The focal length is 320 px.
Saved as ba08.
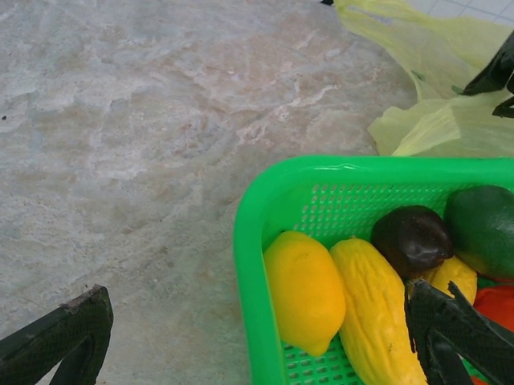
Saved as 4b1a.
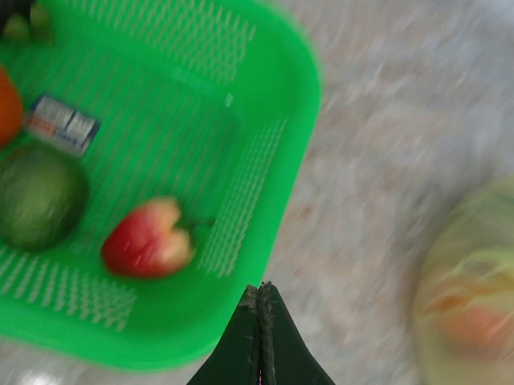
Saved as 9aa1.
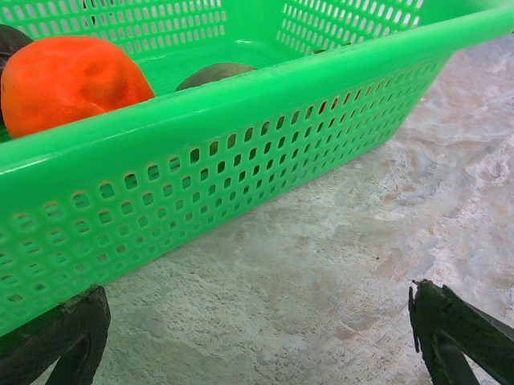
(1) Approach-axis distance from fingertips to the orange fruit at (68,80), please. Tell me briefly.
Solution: About 7.4 cm, forward only.
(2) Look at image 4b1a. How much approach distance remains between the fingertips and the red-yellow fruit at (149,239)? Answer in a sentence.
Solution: It's 11.7 cm.
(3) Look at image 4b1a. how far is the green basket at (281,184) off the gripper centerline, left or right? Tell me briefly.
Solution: Roughly 1.6 cm right.
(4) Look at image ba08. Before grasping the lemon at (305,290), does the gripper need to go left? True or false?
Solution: false
